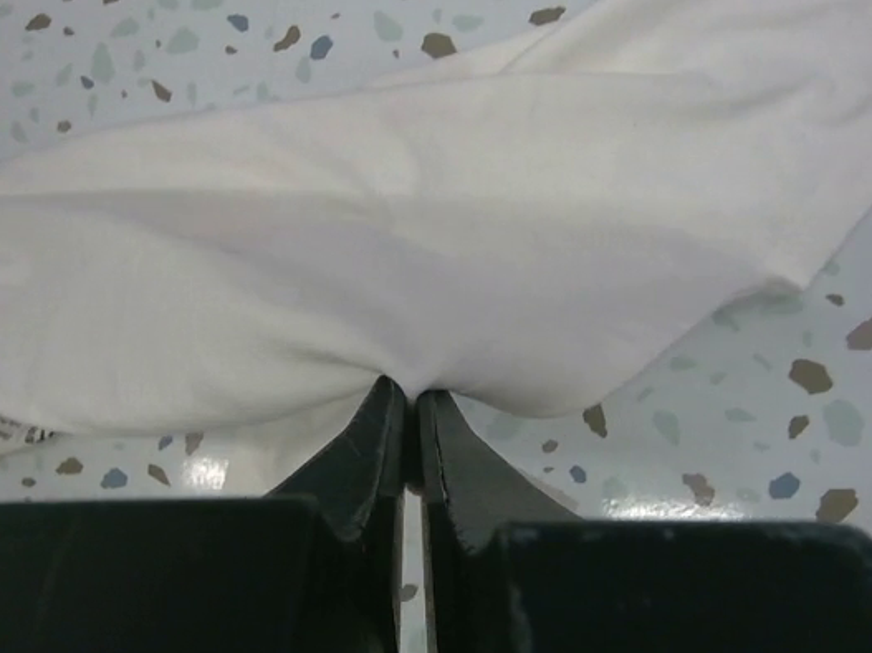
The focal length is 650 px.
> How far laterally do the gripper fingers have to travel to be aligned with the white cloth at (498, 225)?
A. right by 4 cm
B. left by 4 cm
A.
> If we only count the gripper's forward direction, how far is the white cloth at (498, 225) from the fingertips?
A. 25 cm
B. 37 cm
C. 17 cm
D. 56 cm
C.
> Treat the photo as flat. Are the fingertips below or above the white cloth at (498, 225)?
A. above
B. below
B.
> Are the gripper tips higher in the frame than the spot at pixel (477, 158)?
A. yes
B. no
B.
